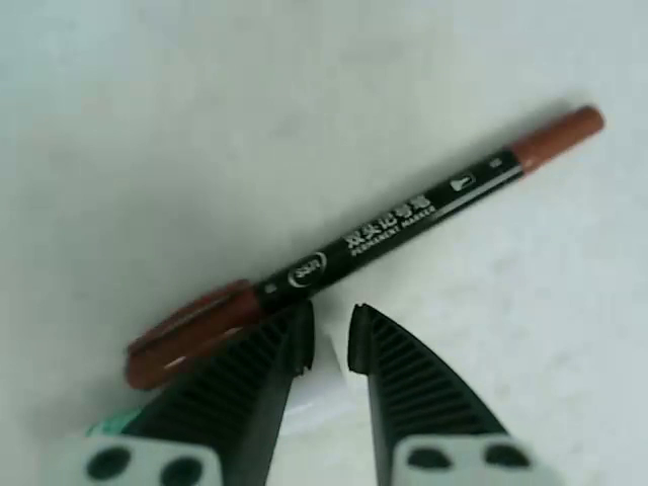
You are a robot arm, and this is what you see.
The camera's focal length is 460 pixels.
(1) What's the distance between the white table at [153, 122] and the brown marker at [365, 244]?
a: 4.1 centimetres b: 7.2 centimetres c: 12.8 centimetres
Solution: b: 7.2 centimetres
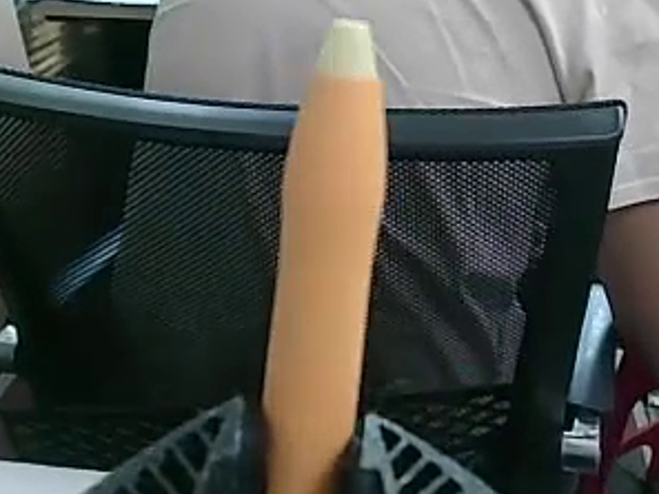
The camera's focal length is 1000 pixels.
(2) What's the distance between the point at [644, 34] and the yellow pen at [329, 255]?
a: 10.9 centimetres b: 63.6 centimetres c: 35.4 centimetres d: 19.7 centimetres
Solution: b: 63.6 centimetres
